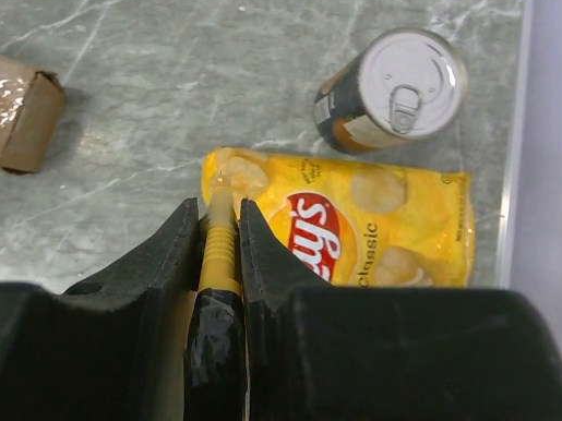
(1) In the picture, is moving to the yellow bag located at (368, 225) from the centre a move away from or towards the left edge?
Solution: away from
(2) If you stood in front of the camera looking at it, would the yellow bag located at (368, 225) be on your right?
Solution: no
